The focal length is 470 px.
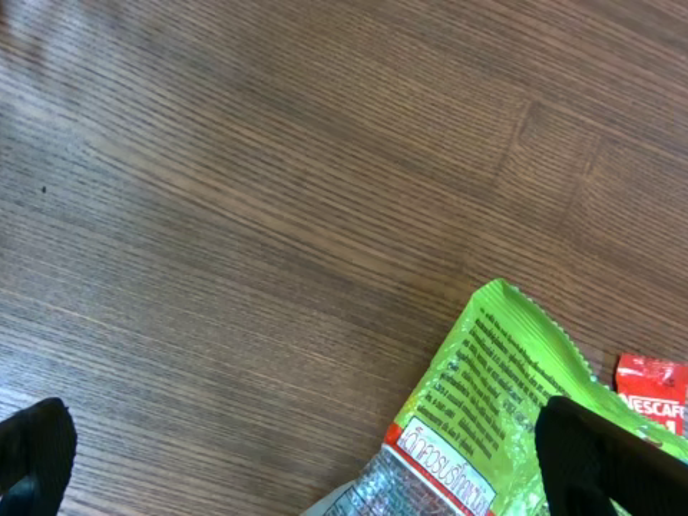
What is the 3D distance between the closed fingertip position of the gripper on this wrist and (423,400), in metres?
0.085

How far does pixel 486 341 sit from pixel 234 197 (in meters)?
0.111

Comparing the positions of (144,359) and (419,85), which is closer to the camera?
(144,359)

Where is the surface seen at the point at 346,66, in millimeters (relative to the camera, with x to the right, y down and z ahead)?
(0, -79, 191)

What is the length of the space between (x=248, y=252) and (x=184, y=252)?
0.083ft

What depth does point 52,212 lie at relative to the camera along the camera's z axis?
0.169 meters

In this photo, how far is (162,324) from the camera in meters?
0.177

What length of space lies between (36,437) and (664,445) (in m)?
0.199

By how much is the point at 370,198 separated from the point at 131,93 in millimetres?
103

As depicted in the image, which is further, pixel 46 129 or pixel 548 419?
pixel 46 129

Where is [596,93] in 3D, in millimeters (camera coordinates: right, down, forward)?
(111, -73, 214)

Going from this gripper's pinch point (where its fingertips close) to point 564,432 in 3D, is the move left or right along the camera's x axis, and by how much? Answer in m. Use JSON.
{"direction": "right", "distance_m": 0.049}

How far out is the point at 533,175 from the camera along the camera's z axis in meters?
0.208

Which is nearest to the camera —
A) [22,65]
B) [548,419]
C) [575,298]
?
[548,419]

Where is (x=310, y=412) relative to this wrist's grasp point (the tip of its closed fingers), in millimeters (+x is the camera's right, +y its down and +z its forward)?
(-6, 29, 94)

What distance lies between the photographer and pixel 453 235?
20.1cm

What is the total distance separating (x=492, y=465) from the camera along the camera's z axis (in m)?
0.176

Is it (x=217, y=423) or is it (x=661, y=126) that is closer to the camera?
(x=217, y=423)

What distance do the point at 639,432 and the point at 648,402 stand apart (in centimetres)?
4.2

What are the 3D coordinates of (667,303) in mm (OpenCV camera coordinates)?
(146, 20, 221)

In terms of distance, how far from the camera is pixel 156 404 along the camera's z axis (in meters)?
0.177

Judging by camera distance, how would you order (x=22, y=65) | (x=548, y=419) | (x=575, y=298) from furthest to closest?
(x=575, y=298)
(x=22, y=65)
(x=548, y=419)

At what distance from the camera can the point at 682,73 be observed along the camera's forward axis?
222 millimetres

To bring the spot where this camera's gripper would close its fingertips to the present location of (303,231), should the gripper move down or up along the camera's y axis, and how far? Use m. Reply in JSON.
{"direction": "up", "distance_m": 0.045}

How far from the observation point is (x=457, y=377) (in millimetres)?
173

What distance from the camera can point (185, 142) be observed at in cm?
17.9

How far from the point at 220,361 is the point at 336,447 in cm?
6.0
